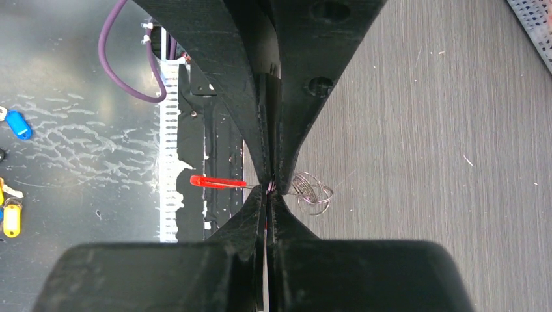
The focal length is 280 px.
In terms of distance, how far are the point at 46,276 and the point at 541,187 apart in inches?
31.84

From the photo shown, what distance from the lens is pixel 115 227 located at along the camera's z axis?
429mm

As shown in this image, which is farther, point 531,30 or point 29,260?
point 531,30

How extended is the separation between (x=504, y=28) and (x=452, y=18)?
0.093 metres

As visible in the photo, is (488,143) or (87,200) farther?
(488,143)

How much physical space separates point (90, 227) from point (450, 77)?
629 mm

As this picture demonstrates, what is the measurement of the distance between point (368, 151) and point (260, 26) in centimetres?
41.1

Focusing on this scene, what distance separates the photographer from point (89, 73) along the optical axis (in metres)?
0.435

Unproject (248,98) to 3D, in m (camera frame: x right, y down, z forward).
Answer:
(-0.008, -0.021, 0.097)

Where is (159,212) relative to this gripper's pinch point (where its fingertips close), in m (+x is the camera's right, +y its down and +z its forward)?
(-0.171, 0.064, 0.285)

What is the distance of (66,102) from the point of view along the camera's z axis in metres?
0.431

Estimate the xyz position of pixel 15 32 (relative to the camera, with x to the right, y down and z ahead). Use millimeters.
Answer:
(-396, -196, 431)

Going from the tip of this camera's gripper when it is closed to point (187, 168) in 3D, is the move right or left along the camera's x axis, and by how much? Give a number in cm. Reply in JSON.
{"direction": "left", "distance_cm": 13.0}

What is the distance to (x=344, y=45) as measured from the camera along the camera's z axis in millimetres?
68

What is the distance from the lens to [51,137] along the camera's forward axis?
428 millimetres

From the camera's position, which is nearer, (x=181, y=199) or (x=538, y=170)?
(x=181, y=199)

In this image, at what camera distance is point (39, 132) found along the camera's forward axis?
16.80 inches

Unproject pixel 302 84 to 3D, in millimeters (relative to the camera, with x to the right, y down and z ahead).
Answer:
(9, -24, 89)

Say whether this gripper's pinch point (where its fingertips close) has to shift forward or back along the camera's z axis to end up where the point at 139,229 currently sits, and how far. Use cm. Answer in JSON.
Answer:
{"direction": "forward", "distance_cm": 28.2}

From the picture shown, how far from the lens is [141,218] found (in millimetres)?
432

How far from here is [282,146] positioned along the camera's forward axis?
118 mm

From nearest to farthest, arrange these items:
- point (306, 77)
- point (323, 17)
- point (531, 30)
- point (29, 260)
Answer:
point (323, 17)
point (306, 77)
point (29, 260)
point (531, 30)

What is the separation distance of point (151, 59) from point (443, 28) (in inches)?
19.05

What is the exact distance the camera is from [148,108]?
0.438 metres

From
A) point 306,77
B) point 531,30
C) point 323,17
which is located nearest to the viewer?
point 323,17

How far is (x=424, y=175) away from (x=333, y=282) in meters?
0.494

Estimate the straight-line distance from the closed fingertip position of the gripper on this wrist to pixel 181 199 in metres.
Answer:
0.321
